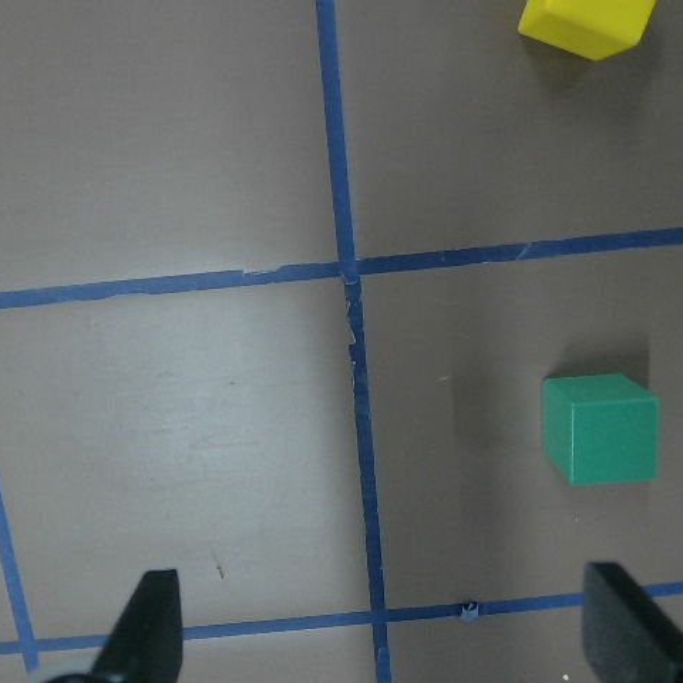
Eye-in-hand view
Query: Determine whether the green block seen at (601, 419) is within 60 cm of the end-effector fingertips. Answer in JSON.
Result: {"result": true}
